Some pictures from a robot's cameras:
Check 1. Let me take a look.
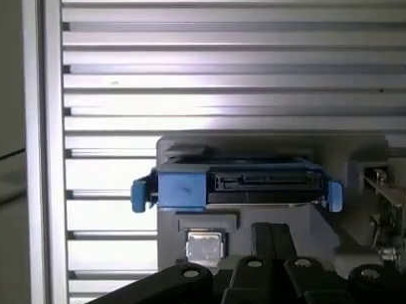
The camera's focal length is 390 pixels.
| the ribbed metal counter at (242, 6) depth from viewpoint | 0.356 metres |
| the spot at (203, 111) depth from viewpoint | 0.371 metres |
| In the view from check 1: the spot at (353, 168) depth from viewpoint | 0.339 metres |
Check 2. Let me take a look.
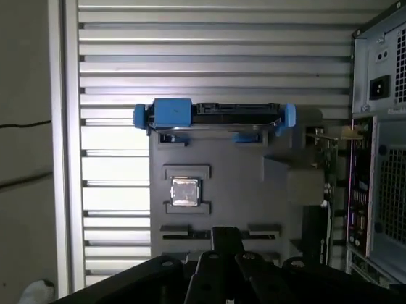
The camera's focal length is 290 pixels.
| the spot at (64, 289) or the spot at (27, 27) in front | The spot at (64, 289) |
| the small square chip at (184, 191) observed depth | 0.349 metres |
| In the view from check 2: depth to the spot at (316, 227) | 0.298 metres |
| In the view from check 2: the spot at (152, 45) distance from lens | 0.360 metres |
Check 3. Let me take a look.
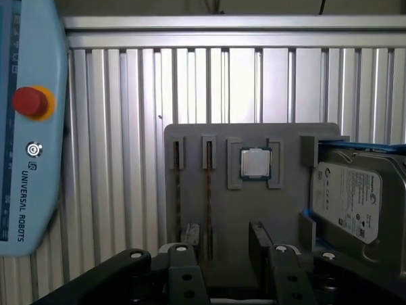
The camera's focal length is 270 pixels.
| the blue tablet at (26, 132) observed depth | 0.285 metres |
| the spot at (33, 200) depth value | 0.290 metres |
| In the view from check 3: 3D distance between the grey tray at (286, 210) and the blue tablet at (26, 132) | 0.305 metres |
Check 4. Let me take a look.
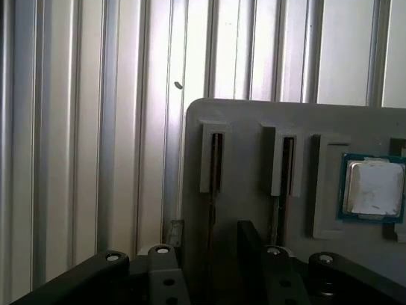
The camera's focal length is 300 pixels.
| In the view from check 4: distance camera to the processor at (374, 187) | 0.164 metres |
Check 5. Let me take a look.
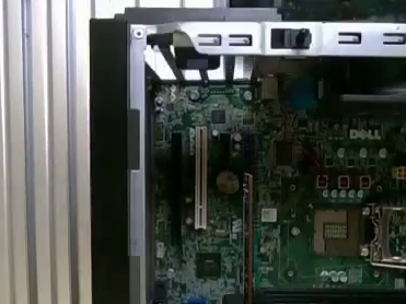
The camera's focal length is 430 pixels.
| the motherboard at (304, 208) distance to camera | 0.371 metres |
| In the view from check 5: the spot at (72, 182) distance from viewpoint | 0.394 metres |
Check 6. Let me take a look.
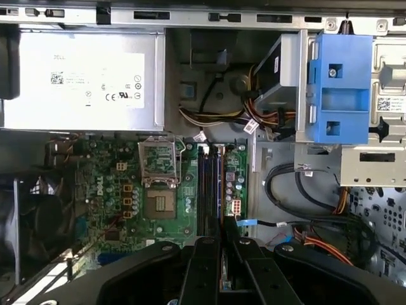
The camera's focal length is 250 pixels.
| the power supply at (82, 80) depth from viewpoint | 0.198 metres |
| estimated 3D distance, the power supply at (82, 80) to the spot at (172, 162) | 0.161 metres |
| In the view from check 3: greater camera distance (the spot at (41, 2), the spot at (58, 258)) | The spot at (58, 258) |
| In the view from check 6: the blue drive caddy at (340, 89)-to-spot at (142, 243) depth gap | 0.162 metres |
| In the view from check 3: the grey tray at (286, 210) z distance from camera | 0.319 metres |
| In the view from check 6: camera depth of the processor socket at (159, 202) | 0.348 metres |
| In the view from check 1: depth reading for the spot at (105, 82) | 0.377 metres |
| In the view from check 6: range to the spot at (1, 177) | 0.210 metres |
